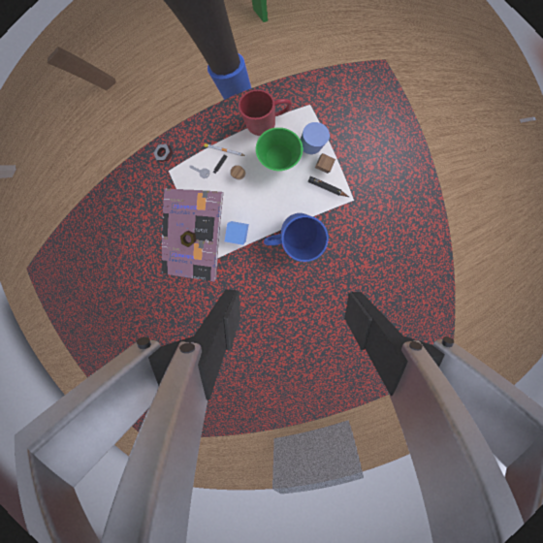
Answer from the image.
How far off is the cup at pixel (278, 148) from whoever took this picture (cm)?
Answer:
Approx. 43.2 cm
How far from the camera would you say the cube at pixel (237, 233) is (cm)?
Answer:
Approx. 45.5 cm
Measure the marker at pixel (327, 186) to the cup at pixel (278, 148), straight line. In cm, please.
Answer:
Approx. 13.4 cm
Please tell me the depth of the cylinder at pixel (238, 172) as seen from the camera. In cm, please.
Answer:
Approx. 42.4 cm
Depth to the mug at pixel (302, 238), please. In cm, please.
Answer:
Approx. 49.0 cm
